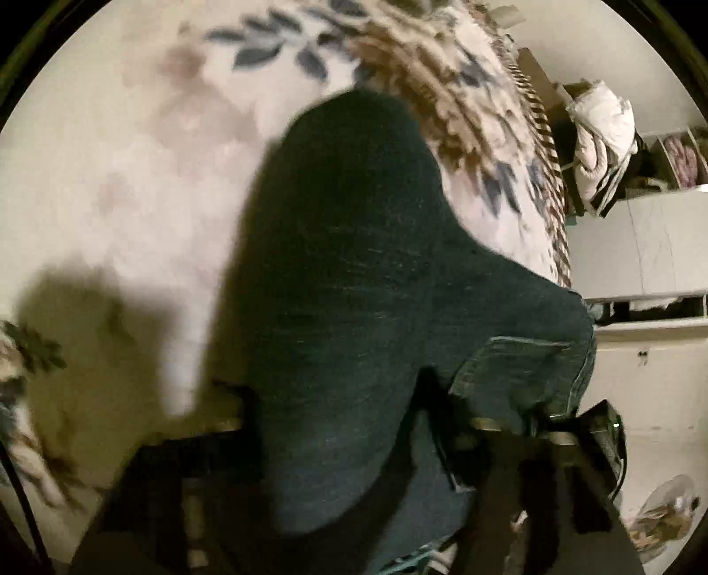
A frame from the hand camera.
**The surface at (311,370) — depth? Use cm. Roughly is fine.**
around 8 cm

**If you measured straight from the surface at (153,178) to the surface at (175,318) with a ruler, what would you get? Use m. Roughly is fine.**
around 0.05 m

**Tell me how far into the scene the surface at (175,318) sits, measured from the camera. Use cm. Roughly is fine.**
around 7 cm

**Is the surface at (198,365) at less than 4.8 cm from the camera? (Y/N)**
N

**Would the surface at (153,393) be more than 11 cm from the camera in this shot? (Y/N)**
N

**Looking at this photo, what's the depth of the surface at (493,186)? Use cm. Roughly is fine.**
around 17 cm

